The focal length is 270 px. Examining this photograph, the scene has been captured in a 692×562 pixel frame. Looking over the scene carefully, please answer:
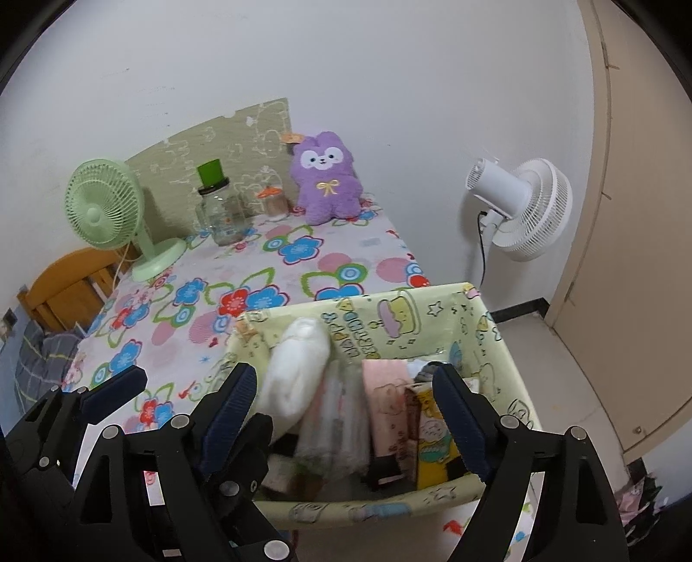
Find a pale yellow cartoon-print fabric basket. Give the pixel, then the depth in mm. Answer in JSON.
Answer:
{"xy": [498, 346], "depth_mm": 153}

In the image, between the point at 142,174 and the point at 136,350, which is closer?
the point at 136,350

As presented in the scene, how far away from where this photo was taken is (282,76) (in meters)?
0.440

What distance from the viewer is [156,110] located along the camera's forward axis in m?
0.412

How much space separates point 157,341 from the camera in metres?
0.344

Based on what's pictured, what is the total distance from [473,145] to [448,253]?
36.1 centimetres

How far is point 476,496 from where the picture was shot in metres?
0.090

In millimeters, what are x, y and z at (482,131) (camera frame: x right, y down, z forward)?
(385, -459, 565)

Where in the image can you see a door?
(627, 260)

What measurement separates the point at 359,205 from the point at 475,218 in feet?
1.459

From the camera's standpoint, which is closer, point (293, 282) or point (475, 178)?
point (293, 282)

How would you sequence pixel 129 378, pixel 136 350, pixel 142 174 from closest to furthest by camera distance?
1. pixel 129 378
2. pixel 136 350
3. pixel 142 174

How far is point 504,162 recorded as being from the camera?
0.627m

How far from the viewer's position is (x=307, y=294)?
37.3 cm

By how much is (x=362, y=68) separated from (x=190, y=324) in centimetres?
64.1

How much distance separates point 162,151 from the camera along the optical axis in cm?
48.8

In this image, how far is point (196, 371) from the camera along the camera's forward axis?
0.293m

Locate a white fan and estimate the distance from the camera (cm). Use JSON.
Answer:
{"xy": [519, 208], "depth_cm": 51.6}

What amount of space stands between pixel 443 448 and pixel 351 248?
1.179 feet

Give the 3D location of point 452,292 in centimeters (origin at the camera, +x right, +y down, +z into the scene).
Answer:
(8.7, -0.4, 20.1)
